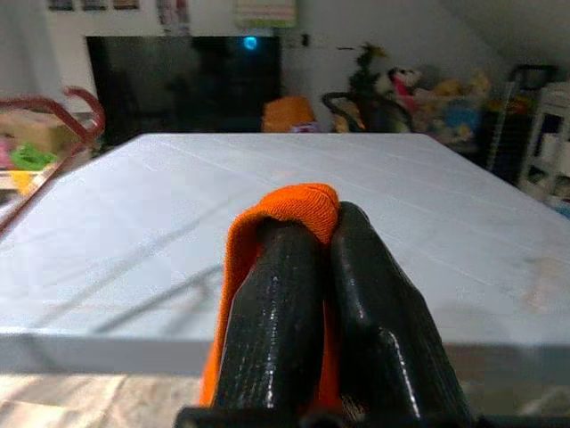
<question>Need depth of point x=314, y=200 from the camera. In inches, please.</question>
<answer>3.1 in</answer>
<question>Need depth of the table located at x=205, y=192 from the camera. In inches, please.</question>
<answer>20.7 in</answer>
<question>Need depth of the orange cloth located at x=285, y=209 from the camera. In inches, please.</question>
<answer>3.1 in</answer>
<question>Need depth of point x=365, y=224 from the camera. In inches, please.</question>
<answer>3.1 in</answer>
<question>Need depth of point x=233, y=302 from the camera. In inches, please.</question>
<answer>2.5 in</answer>
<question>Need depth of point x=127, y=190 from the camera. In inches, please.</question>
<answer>20.8 in</answer>
